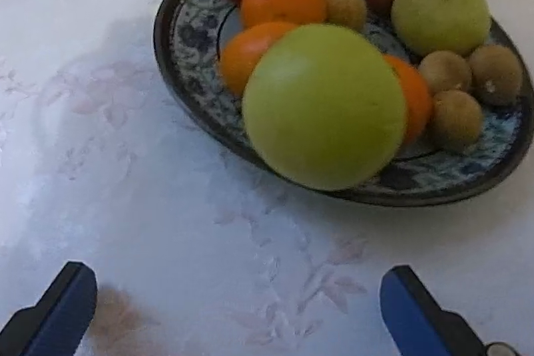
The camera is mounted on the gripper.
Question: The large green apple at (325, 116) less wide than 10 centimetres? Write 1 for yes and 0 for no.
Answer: 1

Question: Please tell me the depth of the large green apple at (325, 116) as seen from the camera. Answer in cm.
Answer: Depth: 9.3 centimetres.

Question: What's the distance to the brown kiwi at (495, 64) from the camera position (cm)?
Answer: Depth: 14.5 centimetres.

